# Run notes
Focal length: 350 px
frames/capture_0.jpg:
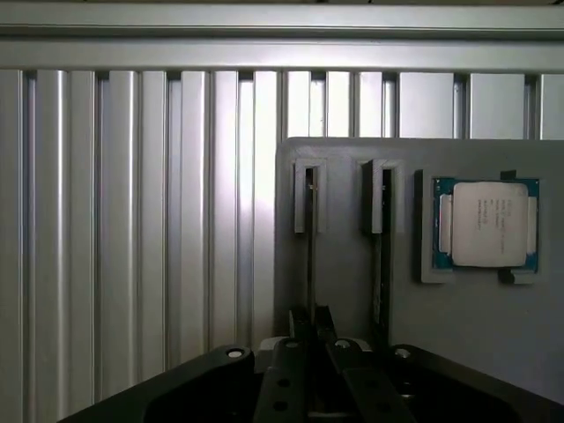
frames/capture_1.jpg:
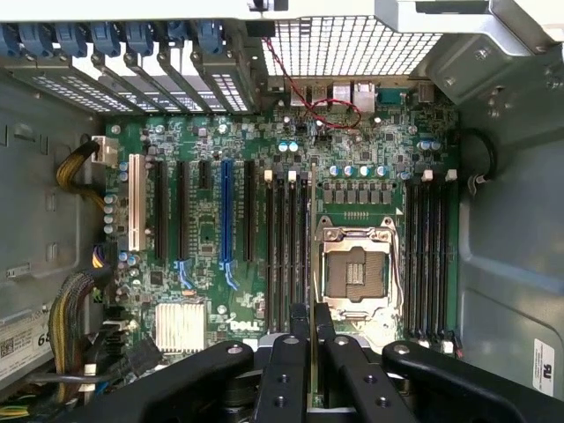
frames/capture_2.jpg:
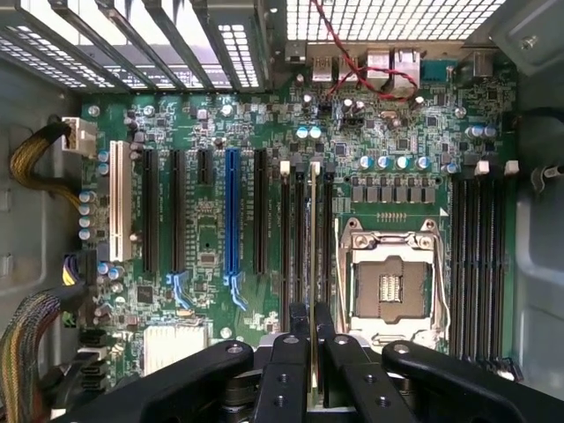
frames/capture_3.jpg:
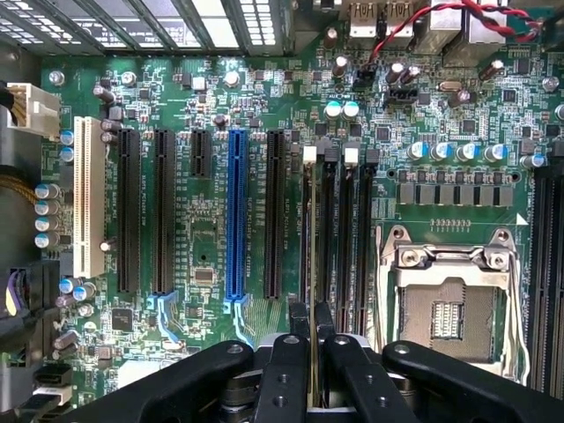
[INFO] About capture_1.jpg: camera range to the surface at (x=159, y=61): 20.7 cm
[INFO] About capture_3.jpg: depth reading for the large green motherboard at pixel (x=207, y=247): 19.5 cm
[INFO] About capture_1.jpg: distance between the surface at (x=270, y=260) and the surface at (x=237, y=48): 17.7 cm
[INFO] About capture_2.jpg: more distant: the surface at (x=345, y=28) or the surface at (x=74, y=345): the surface at (x=74, y=345)
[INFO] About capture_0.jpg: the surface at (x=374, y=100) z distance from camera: 19.1 cm
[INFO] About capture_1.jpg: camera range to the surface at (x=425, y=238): 30.7 cm
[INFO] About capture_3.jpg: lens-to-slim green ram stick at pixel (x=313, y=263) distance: 18.6 cm
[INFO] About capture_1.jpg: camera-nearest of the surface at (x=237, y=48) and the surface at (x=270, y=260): the surface at (x=237, y=48)
